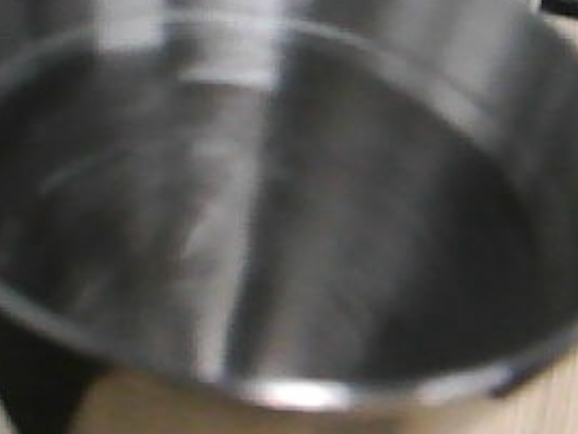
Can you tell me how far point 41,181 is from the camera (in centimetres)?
10.0

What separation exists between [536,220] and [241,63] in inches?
1.32

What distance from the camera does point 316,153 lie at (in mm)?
109

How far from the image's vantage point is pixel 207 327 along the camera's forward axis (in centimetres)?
11.1

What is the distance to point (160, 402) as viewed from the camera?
65 millimetres

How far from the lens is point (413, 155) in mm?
105

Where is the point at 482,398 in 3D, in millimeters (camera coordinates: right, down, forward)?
(13, 12, 70)

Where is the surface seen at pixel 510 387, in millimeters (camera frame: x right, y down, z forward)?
(15, 11, 71)

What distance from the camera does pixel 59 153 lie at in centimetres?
10.1

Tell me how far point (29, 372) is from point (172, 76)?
1.71 inches

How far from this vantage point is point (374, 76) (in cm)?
10.6

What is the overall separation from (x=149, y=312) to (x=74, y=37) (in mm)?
29

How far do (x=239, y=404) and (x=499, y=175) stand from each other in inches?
1.81

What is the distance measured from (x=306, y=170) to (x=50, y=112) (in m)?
0.03

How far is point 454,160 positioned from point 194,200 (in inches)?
1.06

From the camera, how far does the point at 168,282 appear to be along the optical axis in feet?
0.36

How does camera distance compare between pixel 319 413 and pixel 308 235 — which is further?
pixel 308 235

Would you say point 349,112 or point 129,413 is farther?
point 349,112

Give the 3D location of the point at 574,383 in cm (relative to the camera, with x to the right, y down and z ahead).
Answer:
(5.5, 3.2, 20.5)

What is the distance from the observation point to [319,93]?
108 millimetres

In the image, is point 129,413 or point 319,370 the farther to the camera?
point 319,370
